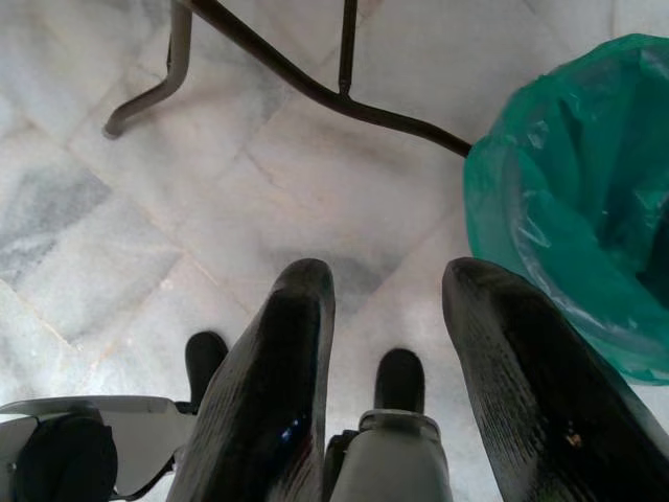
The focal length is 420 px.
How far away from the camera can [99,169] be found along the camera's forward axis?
2.434ft

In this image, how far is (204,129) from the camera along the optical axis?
722 millimetres

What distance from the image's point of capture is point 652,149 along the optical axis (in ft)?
1.375

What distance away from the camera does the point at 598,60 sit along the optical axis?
0.367m

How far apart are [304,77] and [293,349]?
1.608 feet

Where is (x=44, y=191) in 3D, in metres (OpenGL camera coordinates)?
(-0.524, 0.098, -0.753)

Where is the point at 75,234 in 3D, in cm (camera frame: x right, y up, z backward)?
(-45.2, 2.0, -72.9)

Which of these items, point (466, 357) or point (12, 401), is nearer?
point (466, 357)

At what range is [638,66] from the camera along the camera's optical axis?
363mm

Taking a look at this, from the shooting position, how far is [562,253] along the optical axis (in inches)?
14.07

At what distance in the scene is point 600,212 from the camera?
441mm

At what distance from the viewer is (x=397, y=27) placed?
703 mm

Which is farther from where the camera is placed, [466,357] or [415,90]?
[415,90]

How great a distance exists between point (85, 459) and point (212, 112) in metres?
0.564

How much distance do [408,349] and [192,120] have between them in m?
0.525

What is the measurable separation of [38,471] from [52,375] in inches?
19.24

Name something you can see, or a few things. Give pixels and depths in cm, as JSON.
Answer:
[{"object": "green-lined bin", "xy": [576, 209], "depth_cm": 39.0}, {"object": "tiled floor", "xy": [125, 209], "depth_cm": 72.1}]

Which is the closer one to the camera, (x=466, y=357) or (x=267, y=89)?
(x=466, y=357)
